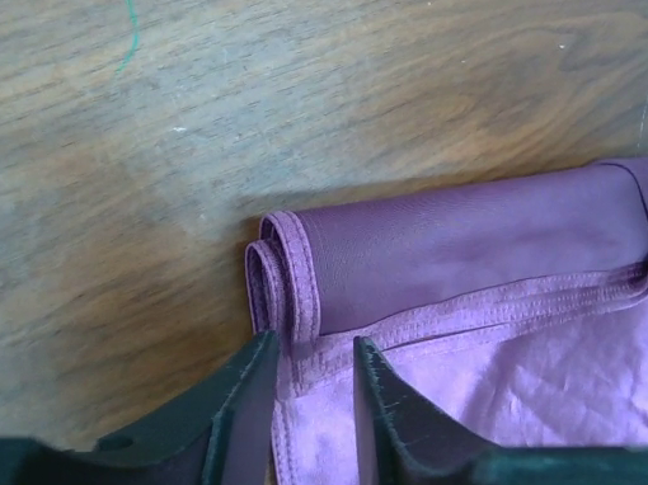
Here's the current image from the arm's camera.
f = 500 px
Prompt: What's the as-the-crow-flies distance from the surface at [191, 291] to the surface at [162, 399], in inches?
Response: approximately 1.5 inches

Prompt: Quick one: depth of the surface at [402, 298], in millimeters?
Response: approximately 182 millimeters

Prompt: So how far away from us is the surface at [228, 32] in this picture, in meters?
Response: approximately 0.158 meters

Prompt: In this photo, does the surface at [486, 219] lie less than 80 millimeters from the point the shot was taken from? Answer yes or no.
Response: no

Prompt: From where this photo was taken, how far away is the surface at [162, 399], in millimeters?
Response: approximately 164 millimeters

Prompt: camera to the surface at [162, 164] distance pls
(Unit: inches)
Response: approximately 6.1 inches

